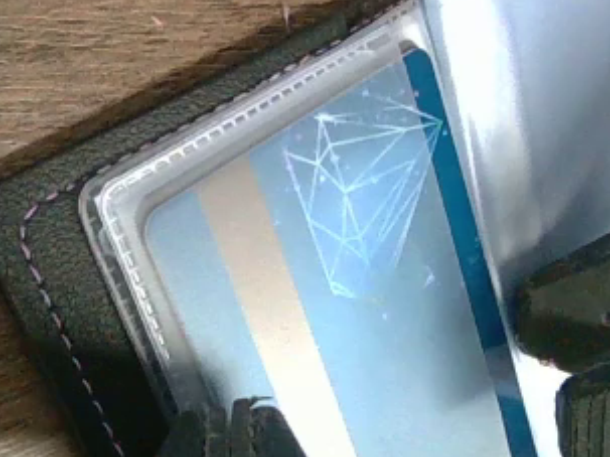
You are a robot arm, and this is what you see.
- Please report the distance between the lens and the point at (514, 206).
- 0.135 m
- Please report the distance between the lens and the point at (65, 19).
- 0.085 m
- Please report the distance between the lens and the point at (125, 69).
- 0.091 m
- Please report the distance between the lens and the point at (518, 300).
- 0.139 m
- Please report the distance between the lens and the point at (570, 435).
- 0.121 m
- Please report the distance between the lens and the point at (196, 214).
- 0.091 m
